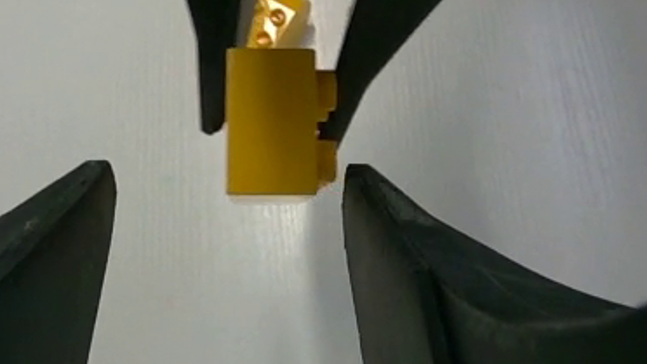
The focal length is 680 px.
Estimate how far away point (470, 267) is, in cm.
8.8
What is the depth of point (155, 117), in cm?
42.5
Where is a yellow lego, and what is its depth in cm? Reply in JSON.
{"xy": [279, 94], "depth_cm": 14.6}
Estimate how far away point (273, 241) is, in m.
0.394
